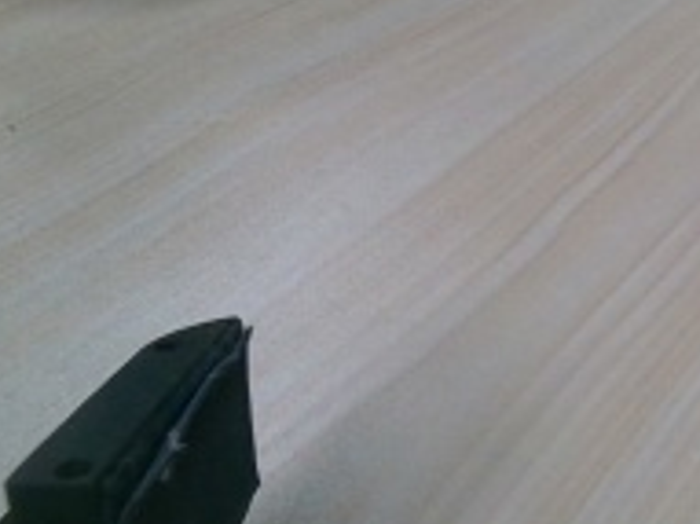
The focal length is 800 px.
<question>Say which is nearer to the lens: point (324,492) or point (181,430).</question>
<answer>point (181,430)</answer>
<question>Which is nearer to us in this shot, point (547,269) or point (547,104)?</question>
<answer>point (547,269)</answer>
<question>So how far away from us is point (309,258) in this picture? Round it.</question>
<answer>approx. 0.16 m</answer>
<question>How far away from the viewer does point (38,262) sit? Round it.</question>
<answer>approx. 0.15 m</answer>
